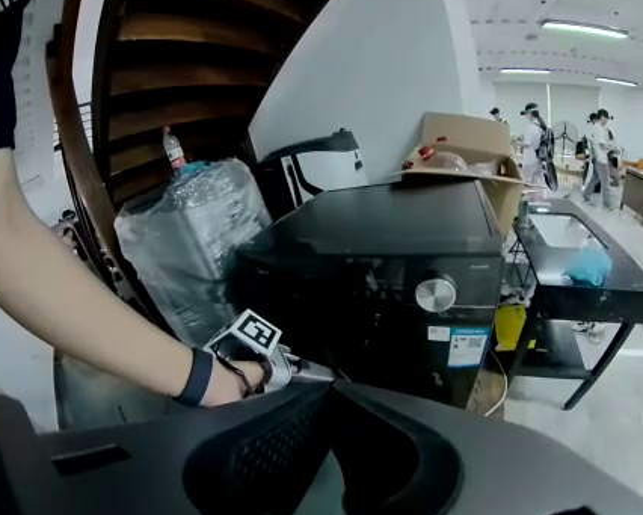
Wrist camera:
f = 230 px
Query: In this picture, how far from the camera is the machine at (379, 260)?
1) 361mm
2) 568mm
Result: 1) 361mm
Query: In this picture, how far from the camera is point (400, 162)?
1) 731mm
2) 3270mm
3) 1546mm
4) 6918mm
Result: 3) 1546mm
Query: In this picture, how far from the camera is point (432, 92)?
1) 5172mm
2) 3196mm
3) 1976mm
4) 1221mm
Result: 4) 1221mm
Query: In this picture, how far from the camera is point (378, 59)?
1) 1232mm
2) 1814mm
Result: 1) 1232mm
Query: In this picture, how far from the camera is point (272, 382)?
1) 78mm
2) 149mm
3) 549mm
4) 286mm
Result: 4) 286mm
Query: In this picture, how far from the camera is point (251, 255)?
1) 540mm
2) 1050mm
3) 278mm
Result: 1) 540mm
